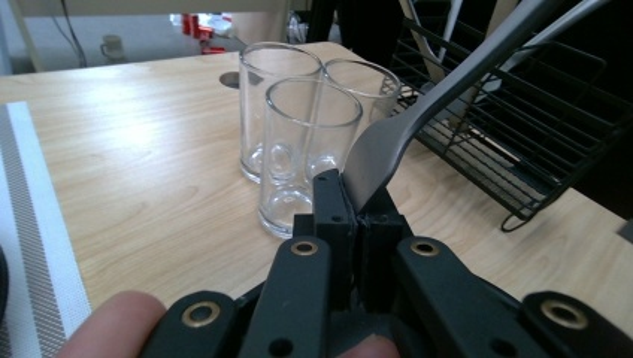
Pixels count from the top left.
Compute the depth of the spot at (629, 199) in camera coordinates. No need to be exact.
approximately 0.69 meters
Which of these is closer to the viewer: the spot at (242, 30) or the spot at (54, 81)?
the spot at (54, 81)
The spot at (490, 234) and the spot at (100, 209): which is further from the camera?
the spot at (490, 234)
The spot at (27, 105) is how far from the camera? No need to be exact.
approximately 0.32 meters
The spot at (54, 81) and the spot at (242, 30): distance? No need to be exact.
approximately 2.05 meters
